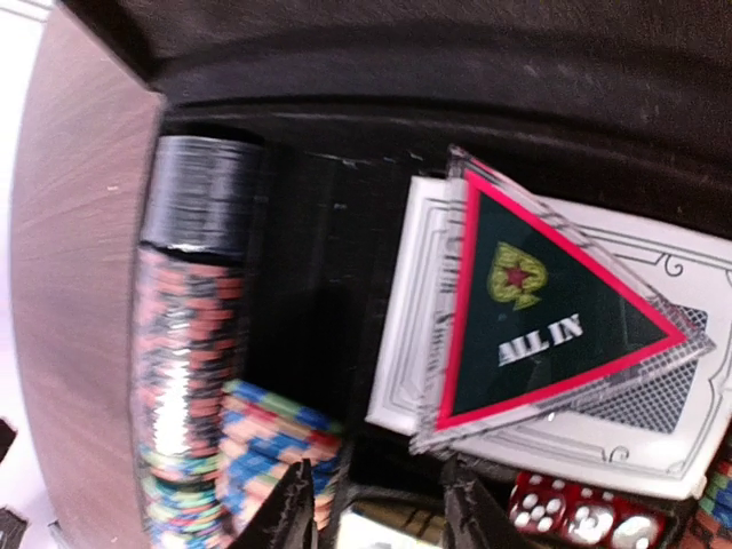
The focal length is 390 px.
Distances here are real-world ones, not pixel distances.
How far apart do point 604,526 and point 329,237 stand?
0.404ft

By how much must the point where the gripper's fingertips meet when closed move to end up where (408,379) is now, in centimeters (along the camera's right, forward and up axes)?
(0.8, 0.2, 2.8)

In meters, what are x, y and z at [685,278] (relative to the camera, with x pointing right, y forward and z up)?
(0.068, 0.065, -0.001)

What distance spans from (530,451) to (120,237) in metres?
0.217

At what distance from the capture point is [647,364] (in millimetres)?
64

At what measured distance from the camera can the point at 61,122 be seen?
0.767ft

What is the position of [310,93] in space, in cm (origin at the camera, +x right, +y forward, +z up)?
(-1.5, 9.0, 4.5)

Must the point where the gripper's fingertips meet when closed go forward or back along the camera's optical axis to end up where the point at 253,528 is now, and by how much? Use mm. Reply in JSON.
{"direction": "back", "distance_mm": 32}

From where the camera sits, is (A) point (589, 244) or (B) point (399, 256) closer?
(A) point (589, 244)

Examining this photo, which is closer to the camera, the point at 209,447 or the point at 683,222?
the point at 683,222

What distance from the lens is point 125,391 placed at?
0.192m

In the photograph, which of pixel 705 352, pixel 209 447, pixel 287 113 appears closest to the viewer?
pixel 705 352

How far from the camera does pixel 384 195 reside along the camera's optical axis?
0.353 ft

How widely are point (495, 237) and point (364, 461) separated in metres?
0.080

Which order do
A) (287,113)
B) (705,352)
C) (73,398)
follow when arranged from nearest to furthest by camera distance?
(705,352)
(287,113)
(73,398)

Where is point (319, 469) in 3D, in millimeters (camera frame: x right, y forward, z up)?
(-15, 102, -57)

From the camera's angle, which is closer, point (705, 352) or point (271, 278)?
point (705, 352)

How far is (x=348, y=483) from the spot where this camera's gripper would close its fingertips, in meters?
0.019

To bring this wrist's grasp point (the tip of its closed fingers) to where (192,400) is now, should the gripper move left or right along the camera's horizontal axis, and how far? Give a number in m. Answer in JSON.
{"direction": "left", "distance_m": 0.060}

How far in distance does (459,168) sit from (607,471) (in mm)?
79

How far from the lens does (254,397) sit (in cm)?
9.7

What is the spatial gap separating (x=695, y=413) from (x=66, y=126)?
0.385m

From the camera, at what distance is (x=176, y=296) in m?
0.106

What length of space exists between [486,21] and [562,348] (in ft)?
0.235

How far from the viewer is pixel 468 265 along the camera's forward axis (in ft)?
0.269

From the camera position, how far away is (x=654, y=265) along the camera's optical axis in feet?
0.223

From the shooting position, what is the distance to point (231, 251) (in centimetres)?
11.3
